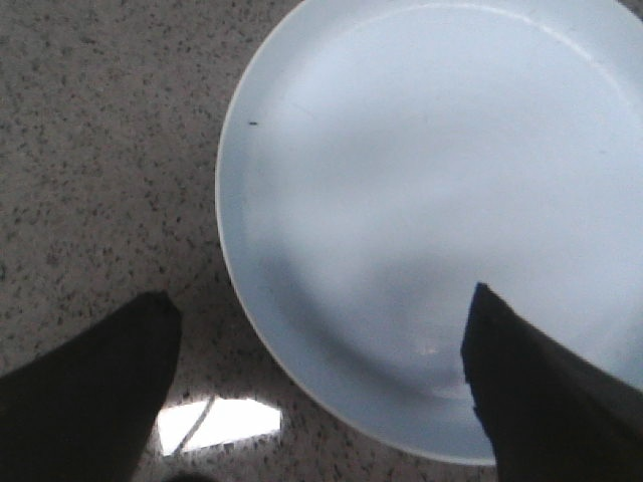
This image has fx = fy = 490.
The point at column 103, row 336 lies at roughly 9 centimetres from the camera.
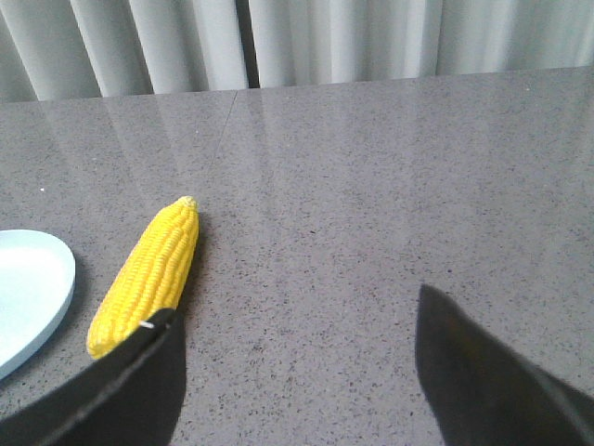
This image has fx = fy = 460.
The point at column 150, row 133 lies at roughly 63 centimetres from the camera.
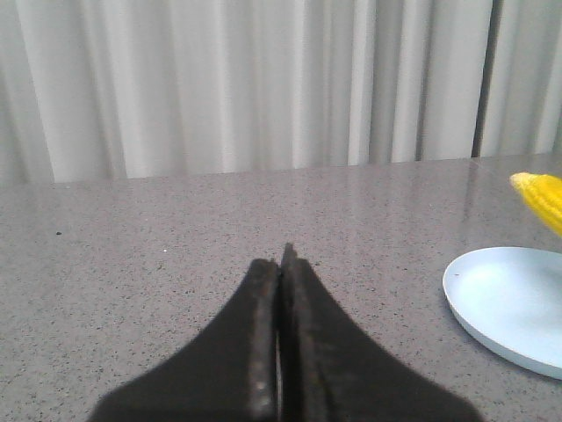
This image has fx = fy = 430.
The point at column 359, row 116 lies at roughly 79 centimetres from the camera.
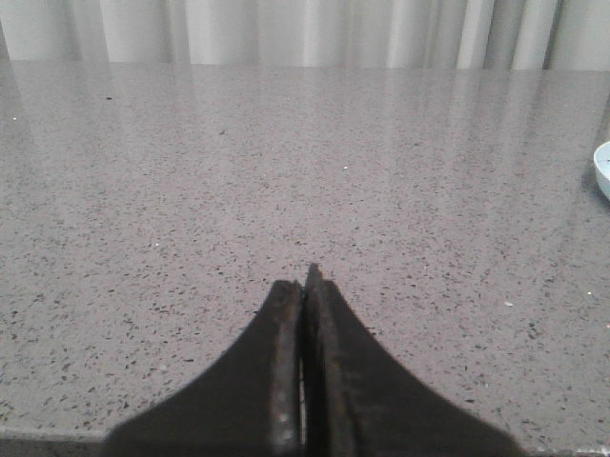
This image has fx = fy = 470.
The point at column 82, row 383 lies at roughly 18 centimetres from the camera.
